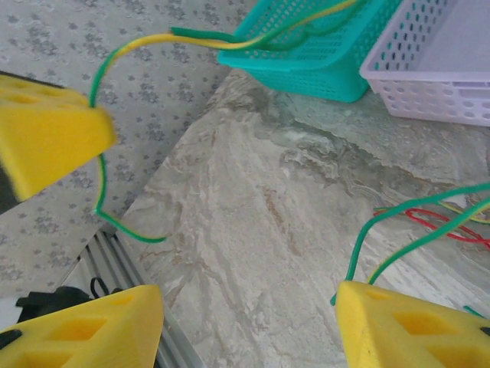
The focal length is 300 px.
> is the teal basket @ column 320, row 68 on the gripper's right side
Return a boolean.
true
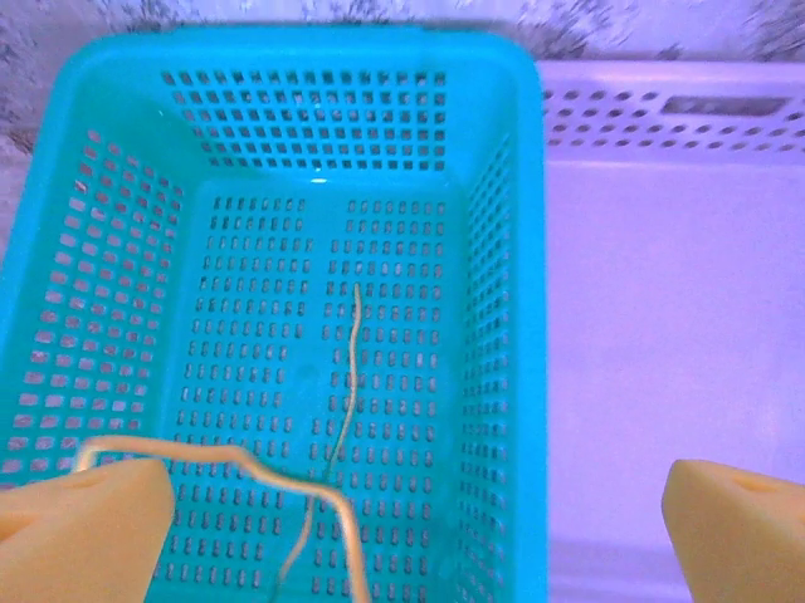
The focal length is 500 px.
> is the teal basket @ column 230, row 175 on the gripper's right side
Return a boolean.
false
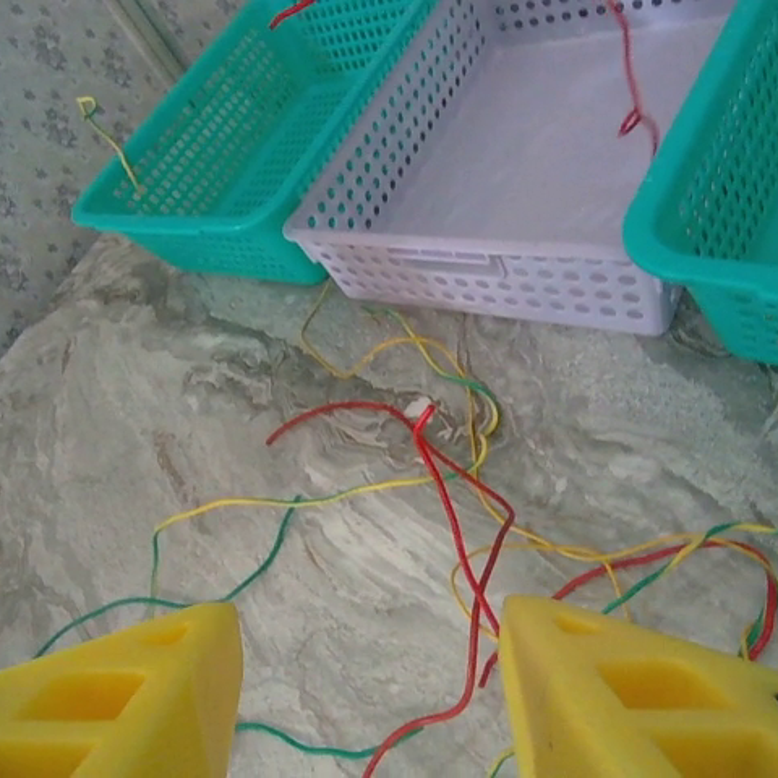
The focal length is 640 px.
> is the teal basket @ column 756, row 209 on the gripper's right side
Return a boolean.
true
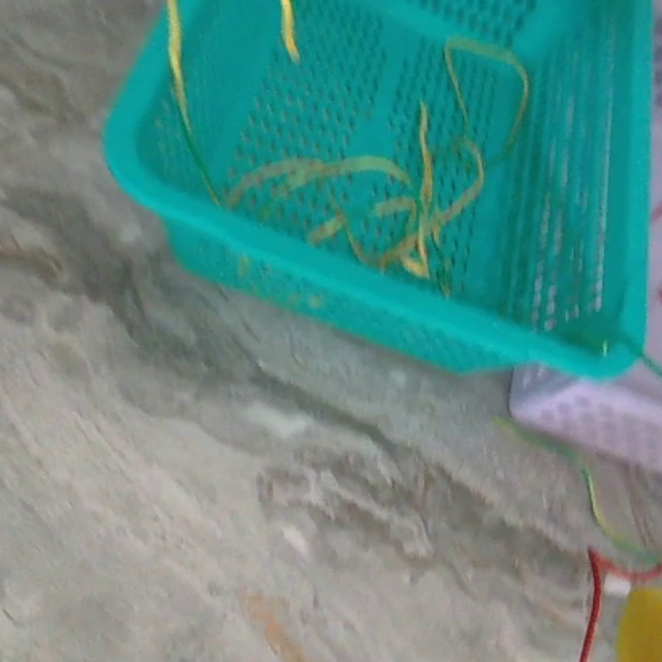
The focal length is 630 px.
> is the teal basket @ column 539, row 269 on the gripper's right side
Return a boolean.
true
